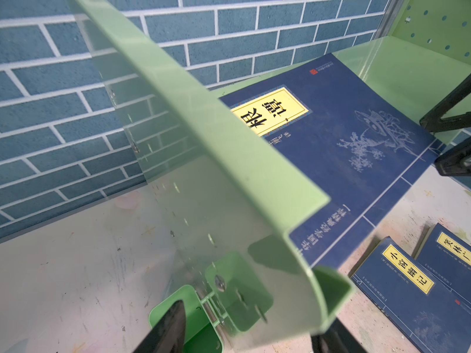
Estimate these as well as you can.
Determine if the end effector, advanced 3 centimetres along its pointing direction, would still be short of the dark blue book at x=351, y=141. Yes
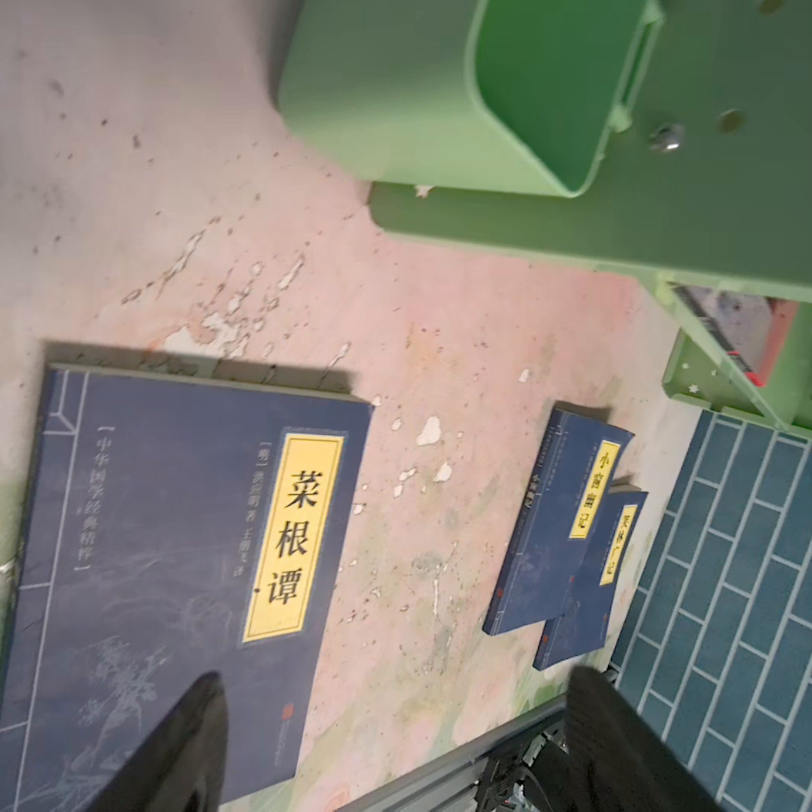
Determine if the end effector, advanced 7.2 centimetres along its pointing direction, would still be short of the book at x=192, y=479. Yes
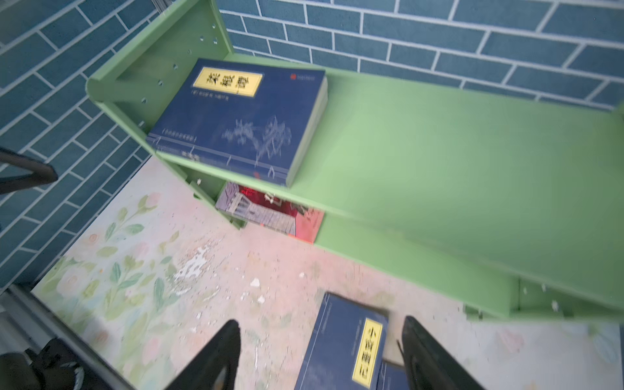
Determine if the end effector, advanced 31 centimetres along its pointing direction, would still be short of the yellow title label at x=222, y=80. No
